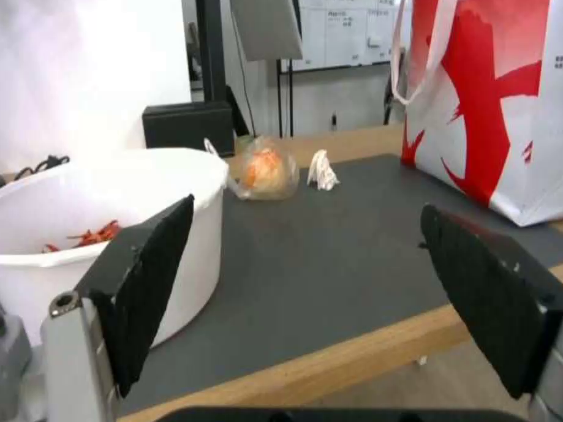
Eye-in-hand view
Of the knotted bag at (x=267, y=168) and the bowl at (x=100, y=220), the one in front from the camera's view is the bowl.
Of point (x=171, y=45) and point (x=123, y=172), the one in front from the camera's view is point (x=123, y=172).
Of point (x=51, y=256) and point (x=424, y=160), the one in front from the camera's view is point (x=51, y=256).
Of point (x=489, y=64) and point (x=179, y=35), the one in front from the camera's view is point (x=489, y=64).
